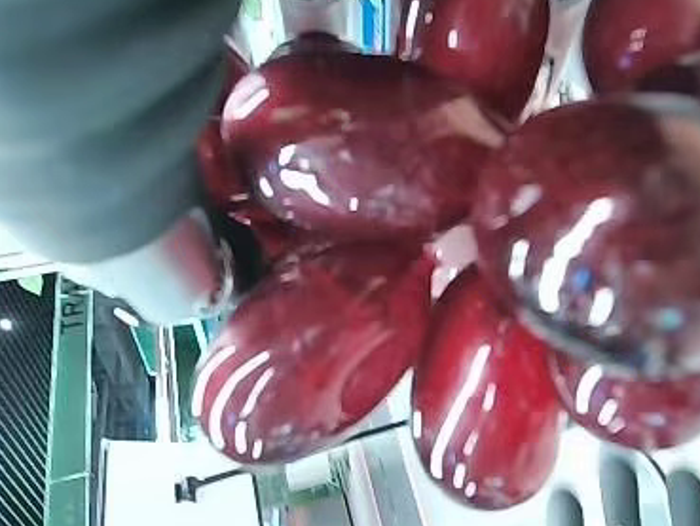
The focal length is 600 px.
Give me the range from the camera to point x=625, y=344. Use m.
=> 0.065m
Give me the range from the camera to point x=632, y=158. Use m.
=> 0.063m
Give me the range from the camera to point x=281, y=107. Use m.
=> 0.082m
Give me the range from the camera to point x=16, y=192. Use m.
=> 0.061m
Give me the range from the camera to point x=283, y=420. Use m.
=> 0.087m
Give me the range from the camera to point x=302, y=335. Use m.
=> 0.085m
